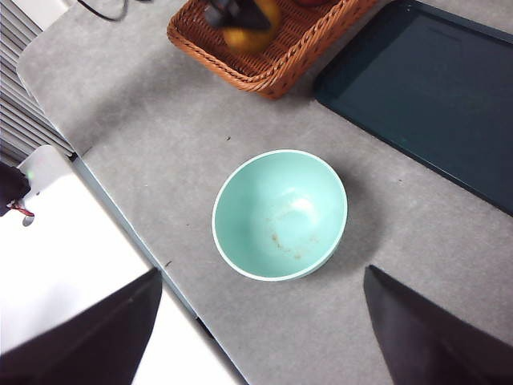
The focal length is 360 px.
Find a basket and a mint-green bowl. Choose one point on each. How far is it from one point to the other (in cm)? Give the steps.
Basket: at (268, 72), depth: about 36.5 cm
Mint-green bowl: at (280, 214), depth: about 36.2 cm
Gap in the image plane: about 14.4 cm
Depth gap = 36.5 - 36.2 = 0.3 cm
Straight-line distance = sqrt(gap in the image plane^2 + depth gap^2) = sqrt(14.4^2 + 0.3^2) = 14.4 cm
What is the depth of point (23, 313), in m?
0.414
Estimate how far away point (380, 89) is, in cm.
38.4
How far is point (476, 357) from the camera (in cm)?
7.1
